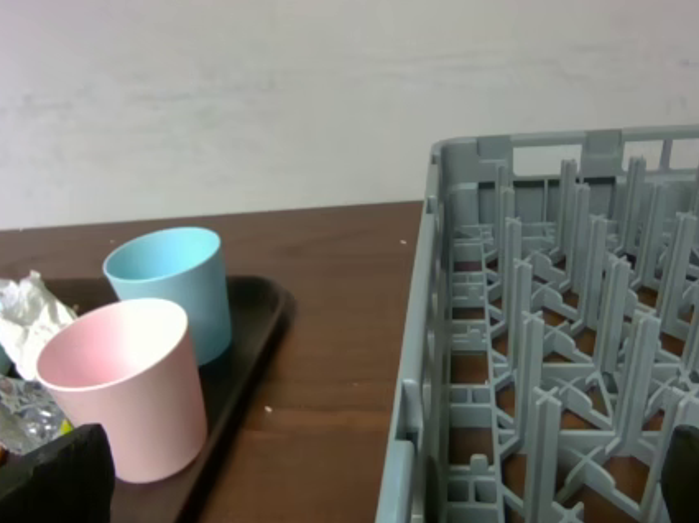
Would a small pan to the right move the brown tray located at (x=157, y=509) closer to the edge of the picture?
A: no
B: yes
B
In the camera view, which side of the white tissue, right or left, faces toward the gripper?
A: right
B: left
A
